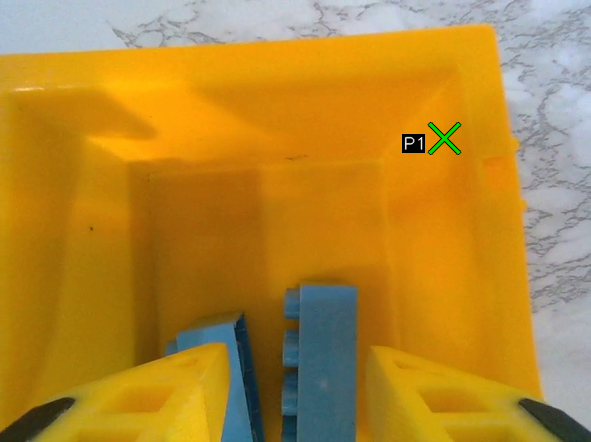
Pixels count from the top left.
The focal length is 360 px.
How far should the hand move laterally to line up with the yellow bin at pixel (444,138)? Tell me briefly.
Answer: 3.7 centimetres to the right.
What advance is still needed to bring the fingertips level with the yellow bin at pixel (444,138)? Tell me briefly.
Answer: I'd say 2.2 centimetres.
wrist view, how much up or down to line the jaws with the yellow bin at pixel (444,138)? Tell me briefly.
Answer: Shift 5.3 centimetres up to line up.
